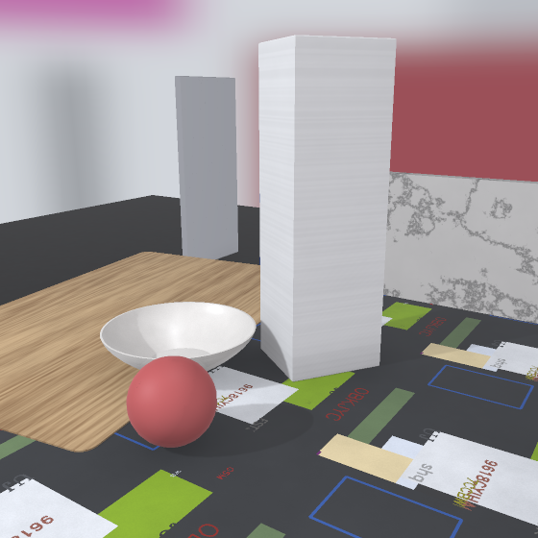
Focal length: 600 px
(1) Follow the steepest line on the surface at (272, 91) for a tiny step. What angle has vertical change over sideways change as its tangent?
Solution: 90°.
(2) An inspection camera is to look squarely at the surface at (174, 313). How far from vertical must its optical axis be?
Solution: 50°.
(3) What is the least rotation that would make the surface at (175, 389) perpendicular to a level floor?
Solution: 41°.
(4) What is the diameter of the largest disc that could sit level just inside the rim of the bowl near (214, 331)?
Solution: 5 inches.
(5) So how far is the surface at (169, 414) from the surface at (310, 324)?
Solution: 6 inches.
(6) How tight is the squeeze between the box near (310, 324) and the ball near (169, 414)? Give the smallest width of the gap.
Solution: 3 inches.
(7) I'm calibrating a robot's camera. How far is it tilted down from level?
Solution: 16°.
